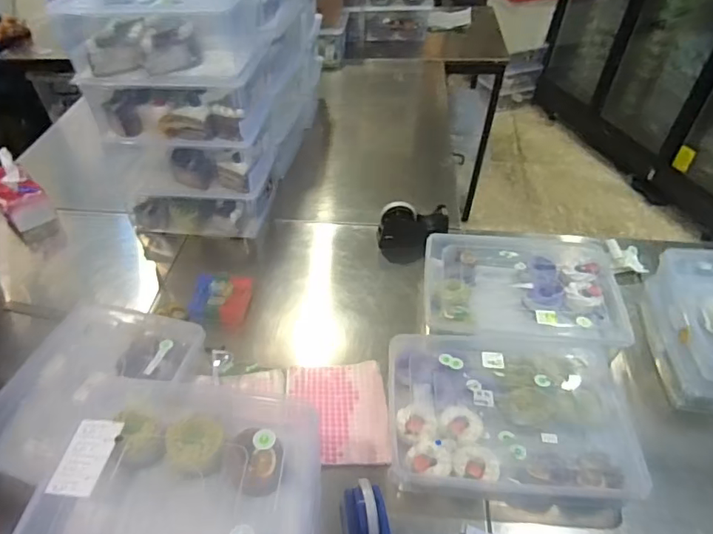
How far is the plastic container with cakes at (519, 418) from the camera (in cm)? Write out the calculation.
Endpoints: (389, 416), (634, 423)
True size ≈ 41.0 cm
Size in pixels = √((634 − 389)² + (423 − 416)²) = 245 px
Focal length ≈ 490 px
Depth = focal length × true size / size in pixels = 490 × 41.0 / 245 = 82.0 cm
